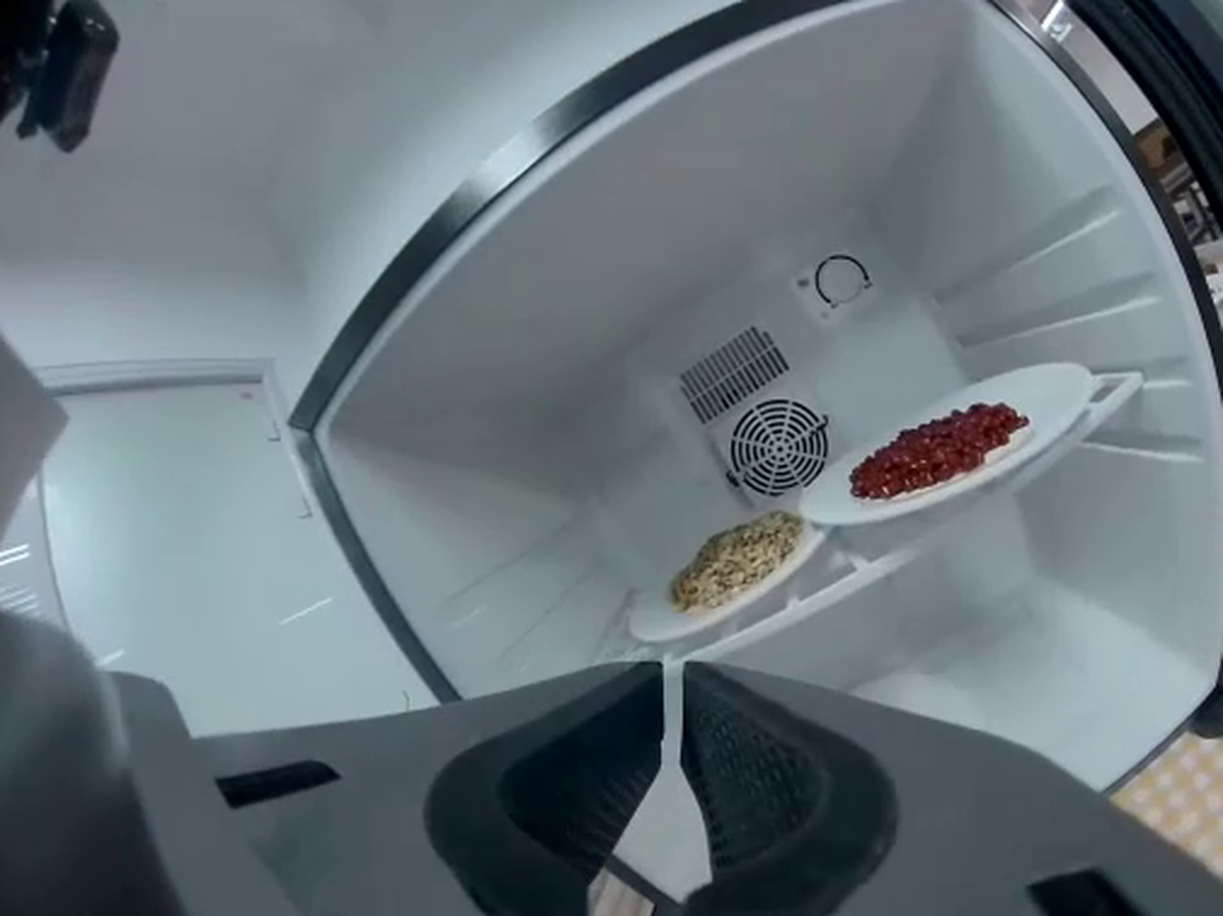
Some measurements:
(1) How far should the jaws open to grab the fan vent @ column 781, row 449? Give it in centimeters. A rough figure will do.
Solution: Somewhere near 8cm.
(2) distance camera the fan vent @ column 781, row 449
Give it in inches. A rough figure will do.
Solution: It's 12in away.
